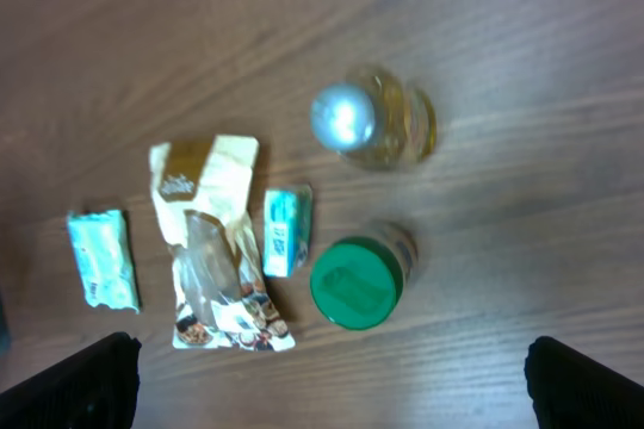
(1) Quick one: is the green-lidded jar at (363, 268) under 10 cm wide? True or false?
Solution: True.
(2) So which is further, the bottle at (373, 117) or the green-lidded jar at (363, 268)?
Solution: The green-lidded jar is the more distant one.
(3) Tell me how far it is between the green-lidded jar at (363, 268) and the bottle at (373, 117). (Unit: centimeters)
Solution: I'd say 12.7 cm.
